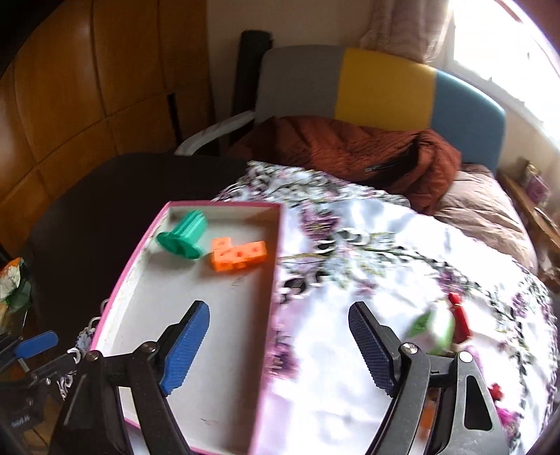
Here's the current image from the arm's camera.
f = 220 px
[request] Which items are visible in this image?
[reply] The image shows a bed with a floral cover, a pink-rimmed tray, green and orange objects, a reddish-brown cloth, a pillow and black gripper parts with blue tips.
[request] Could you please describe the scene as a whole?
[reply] The scene is a bedroom with a bed covered in a white floral fabric and a headboard panelled in grey, yellow and blue. A pink-rimmed tray containing a green object and an orange object rests on the left, while several colourful objects lie on the right. Black gripper arms with blue tips extend into the foreground, and a bright window is visible at the upper right.
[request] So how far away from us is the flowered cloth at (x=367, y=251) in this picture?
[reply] 27.7cm
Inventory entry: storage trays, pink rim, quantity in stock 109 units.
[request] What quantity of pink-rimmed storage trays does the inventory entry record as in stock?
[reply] The inventory entry records 109 units in stock.
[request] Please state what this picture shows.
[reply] The picture shows black gripper arms with blue tips over a bed, on which a pink-rimmed tray holds a green object and an orange object.
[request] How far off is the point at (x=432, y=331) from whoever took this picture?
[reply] 15.3cm
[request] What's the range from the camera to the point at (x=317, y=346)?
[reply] 19.3cm
